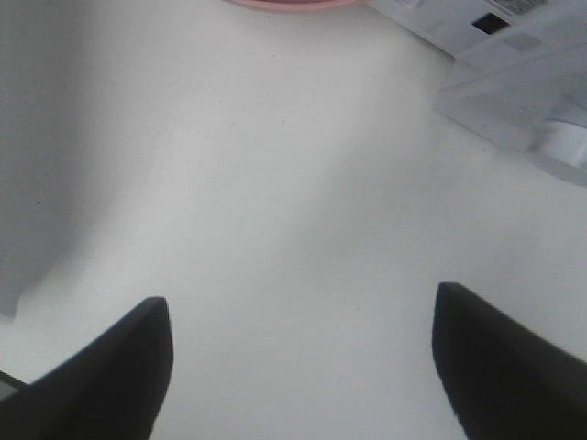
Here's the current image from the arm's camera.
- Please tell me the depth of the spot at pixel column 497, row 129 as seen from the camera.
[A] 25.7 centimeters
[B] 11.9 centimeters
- A
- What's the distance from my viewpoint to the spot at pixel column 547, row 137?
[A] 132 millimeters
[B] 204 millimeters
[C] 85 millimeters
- B
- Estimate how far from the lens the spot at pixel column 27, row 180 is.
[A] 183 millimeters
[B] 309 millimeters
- B
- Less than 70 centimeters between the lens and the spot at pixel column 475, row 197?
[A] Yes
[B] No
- A
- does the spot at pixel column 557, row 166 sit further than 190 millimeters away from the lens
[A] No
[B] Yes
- B
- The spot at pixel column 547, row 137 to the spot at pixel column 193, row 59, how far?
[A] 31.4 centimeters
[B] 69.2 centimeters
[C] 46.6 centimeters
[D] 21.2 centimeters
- D
